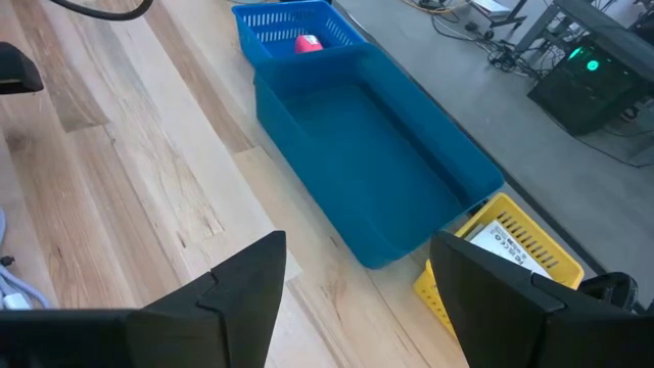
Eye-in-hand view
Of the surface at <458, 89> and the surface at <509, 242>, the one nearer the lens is the surface at <509, 242>.
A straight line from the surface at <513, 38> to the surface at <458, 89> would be 102.2 cm long.
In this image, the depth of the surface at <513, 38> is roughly 276.6 cm.
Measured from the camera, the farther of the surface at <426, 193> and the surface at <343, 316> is the surface at <426, 193>.
